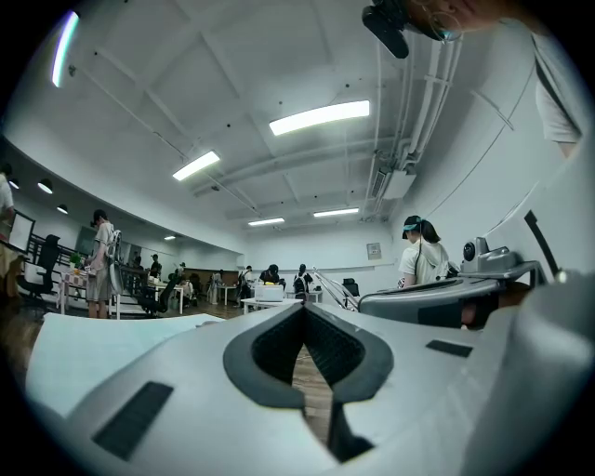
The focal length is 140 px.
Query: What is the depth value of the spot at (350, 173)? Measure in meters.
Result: approx. 3.02 metres
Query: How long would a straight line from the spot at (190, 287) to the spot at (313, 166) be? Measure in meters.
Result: approx. 5.01 metres
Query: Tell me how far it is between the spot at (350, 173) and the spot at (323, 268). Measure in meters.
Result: approx. 3.01 metres
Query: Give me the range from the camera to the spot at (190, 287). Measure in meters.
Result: approx. 3.65 metres
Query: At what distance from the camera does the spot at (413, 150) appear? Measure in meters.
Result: approx. 1.46 metres
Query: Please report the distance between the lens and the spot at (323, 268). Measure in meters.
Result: approx. 4.55 metres
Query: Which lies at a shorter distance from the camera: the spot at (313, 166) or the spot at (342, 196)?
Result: the spot at (313, 166)
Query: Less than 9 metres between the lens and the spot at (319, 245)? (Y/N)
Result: Y
